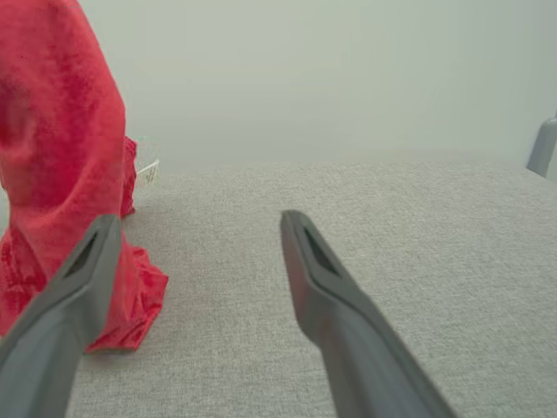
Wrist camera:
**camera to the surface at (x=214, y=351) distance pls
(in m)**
Around 0.238 m.

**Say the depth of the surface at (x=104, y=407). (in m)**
Around 0.203 m.

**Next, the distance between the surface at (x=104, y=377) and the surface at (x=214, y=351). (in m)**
Around 0.066 m.

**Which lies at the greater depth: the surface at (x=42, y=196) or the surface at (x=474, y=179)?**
The surface at (x=474, y=179).

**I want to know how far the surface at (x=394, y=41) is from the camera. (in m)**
Around 0.763 m.

